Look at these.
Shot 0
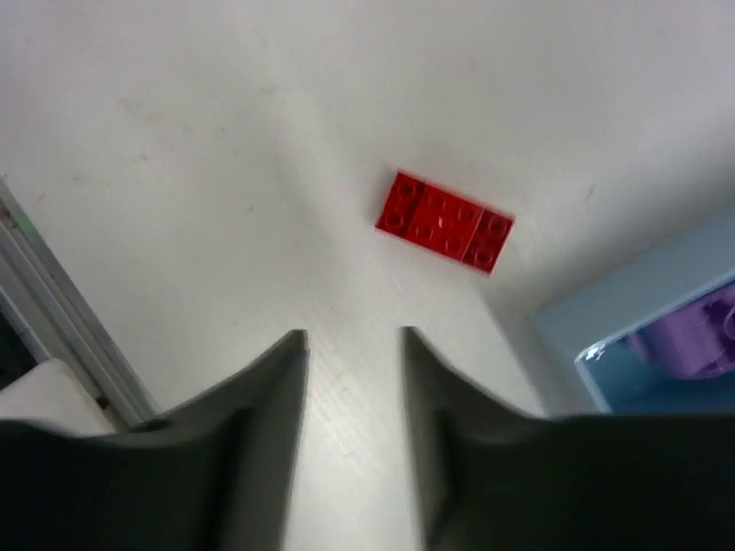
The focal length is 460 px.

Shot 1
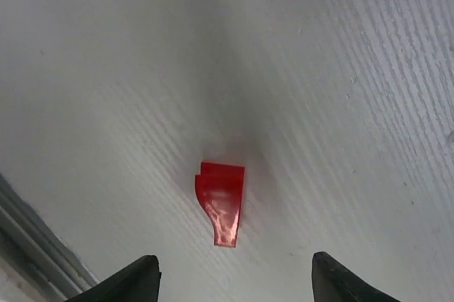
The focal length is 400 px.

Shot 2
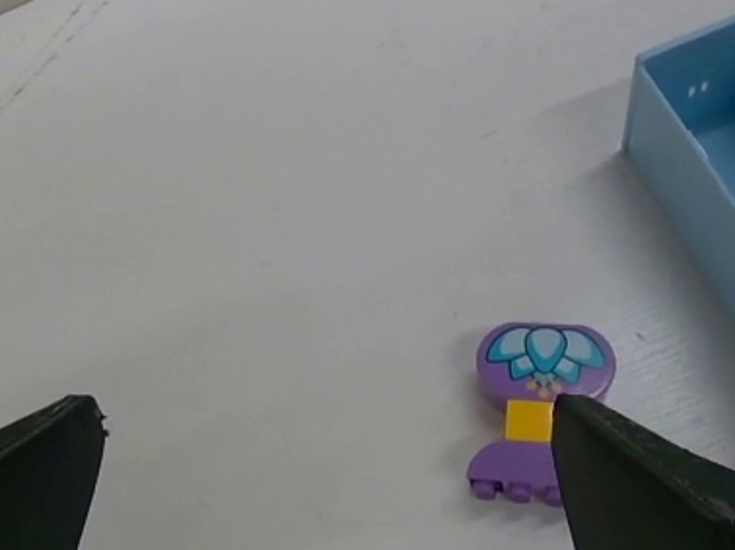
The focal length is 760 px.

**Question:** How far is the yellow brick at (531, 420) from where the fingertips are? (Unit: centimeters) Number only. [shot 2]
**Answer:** 21.3

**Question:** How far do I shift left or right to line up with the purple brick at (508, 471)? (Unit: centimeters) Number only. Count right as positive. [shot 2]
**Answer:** +7.6

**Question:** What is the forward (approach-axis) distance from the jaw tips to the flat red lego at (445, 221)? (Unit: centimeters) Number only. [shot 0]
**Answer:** 8.8

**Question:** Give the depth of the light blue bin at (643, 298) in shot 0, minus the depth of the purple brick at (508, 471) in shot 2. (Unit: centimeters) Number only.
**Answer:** -15.0

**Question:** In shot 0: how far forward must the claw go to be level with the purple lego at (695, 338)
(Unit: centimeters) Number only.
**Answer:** 1.8

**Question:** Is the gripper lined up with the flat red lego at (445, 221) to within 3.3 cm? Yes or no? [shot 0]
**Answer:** no

